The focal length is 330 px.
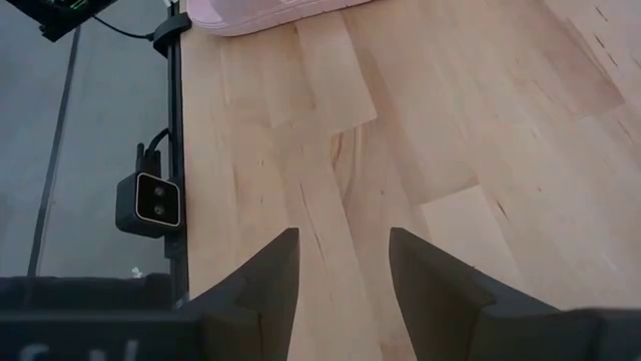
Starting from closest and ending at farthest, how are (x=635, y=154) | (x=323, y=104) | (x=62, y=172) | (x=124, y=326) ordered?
(x=124, y=326) < (x=635, y=154) < (x=323, y=104) < (x=62, y=172)

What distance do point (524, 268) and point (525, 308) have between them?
15.6 centimetres

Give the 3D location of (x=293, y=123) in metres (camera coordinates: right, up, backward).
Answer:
(-0.019, 0.053, -0.290)

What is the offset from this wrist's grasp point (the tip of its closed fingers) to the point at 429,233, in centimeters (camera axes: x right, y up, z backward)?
(6.4, -1.4, -10.4)

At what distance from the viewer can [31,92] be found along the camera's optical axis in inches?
99.57

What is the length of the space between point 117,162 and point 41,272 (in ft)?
2.340

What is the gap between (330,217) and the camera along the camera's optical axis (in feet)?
0.807

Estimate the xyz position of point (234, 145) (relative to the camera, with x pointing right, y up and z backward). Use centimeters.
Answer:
(-7.7, 3.6, -31.0)

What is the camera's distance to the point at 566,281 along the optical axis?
177mm

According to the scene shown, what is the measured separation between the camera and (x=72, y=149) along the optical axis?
2028 millimetres

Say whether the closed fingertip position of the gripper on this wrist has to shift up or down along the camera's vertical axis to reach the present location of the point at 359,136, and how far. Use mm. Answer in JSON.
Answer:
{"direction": "up", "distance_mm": 55}

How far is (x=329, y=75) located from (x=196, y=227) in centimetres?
18.2

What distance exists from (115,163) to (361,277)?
195.8cm

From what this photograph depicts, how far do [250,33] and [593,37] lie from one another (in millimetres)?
301

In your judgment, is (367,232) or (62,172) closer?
(367,232)

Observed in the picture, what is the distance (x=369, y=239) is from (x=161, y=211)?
0.178 m

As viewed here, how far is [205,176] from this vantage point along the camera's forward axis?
0.312 metres

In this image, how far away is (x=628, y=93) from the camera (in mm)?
194

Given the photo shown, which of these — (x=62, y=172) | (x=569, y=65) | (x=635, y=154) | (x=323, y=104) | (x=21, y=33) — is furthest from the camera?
(x=21, y=33)

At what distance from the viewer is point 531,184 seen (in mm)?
199

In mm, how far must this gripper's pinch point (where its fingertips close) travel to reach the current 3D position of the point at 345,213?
134

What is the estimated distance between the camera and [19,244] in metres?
1.921

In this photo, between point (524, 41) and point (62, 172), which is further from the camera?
point (62, 172)

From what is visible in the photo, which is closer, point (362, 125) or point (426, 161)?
point (426, 161)

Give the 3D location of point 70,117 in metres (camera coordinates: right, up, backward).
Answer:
(-1.651, 0.441, -2.171)

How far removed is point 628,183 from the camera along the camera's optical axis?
0.591ft

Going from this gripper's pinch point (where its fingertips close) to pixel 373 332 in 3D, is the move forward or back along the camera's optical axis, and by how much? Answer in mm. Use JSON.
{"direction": "forward", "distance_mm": 98}
